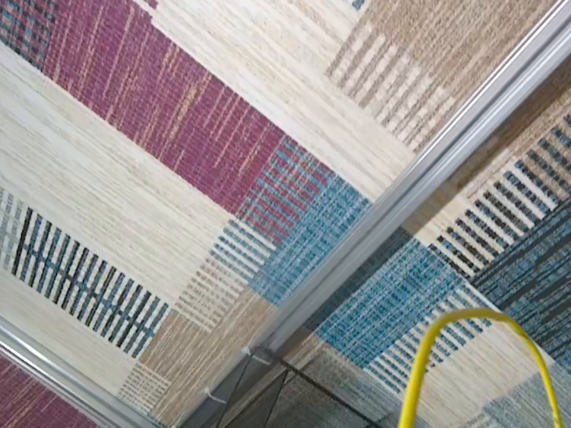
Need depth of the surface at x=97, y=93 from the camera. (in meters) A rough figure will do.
Around 0.61m.
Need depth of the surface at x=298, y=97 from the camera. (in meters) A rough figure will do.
Around 0.52m.
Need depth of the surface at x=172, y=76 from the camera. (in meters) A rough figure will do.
Around 0.57m.
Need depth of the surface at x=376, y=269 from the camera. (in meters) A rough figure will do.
Around 0.60m.
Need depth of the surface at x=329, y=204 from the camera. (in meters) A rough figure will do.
Around 0.57m.
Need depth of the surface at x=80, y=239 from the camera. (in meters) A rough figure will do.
Around 0.76m.
